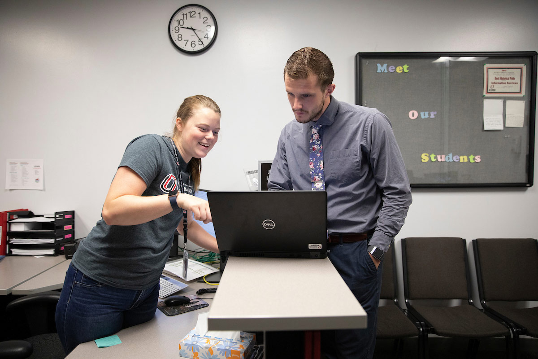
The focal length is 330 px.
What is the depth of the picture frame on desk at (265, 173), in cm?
222.1
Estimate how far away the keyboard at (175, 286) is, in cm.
169.6
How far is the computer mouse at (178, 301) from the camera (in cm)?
150.4
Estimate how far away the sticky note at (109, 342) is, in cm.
117.2
